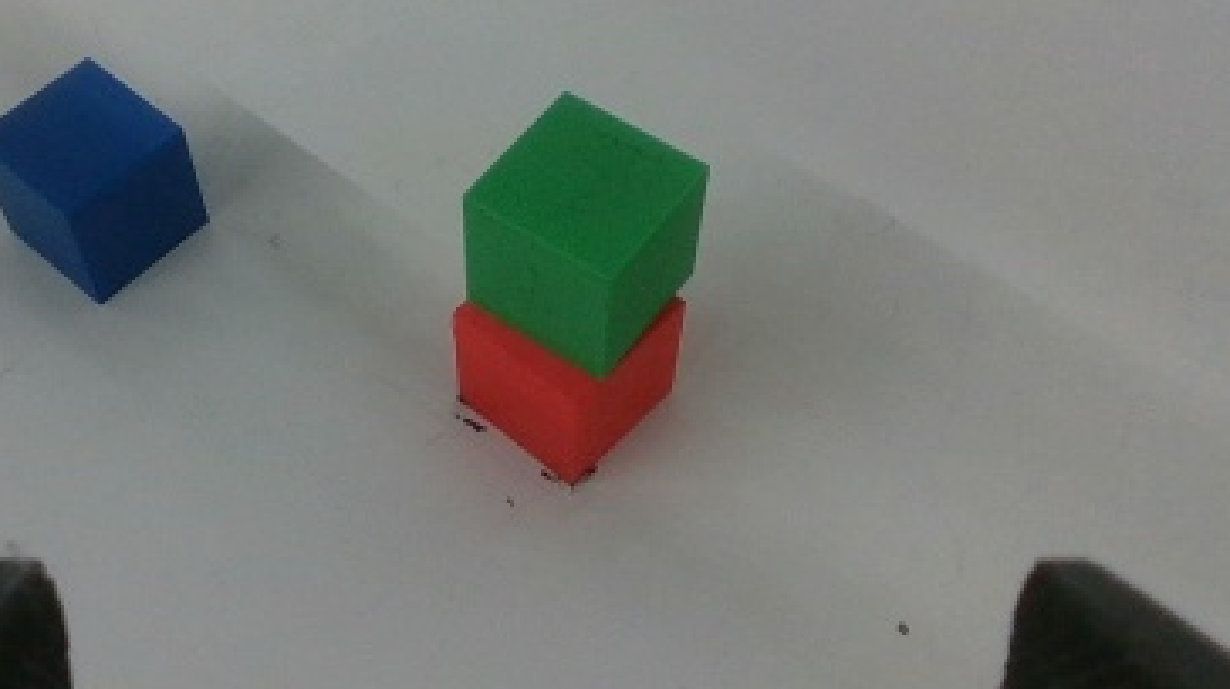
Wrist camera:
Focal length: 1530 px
### To get to the blue cube seen at column 89, row 167 in this view, which way must the green cube seen at column 582, row 204 slide, left or right?
A. left B. right
A

### Is the width of the blue cube seen at column 89, row 167 larger than 10 cm?
A. Yes B. No
B

